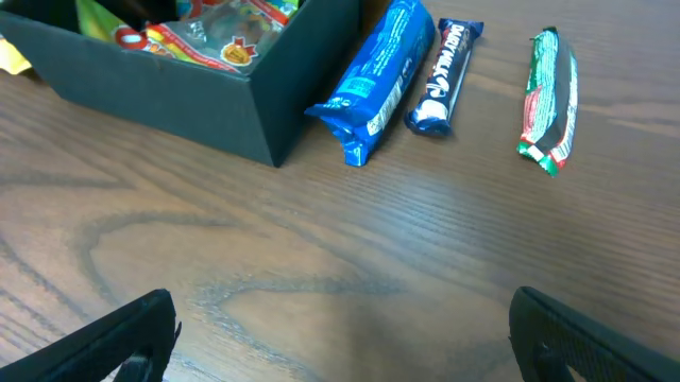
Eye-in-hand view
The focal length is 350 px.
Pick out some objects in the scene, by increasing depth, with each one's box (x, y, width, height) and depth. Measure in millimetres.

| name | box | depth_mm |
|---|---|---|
| dark green box | [0, 0, 361, 166] | 197 |
| blue snack package | [305, 0, 130, 167] | 215 |
| blue snack package | [405, 18, 78, 118] | 235 |
| green and red candy bar | [517, 27, 61, 149] | 248 |
| red and yellow snack bag | [147, 0, 142, 74] | 295 |

